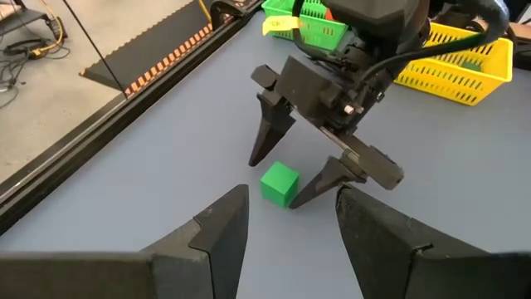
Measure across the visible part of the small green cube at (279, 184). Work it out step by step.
Actual size ≈ 4.0 cm
Edge pixels: (270, 200), (289, 167)
Size in pixels = √((289 − 270)² + (200 − 167)²) = 38 px
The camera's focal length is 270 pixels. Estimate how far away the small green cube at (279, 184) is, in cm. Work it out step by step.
Depth = focal length × actual size ÷ size in pixels = 270 × 4.0 ÷ 38 = 28.4 cm
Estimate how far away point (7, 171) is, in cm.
138.0
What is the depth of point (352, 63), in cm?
22.1
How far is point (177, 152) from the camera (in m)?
0.34
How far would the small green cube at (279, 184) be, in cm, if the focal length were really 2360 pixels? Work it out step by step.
Depth = focal length × actual size ÷ size in pixels = 2360 × 4.0 ÷ 38 = 248.4 cm
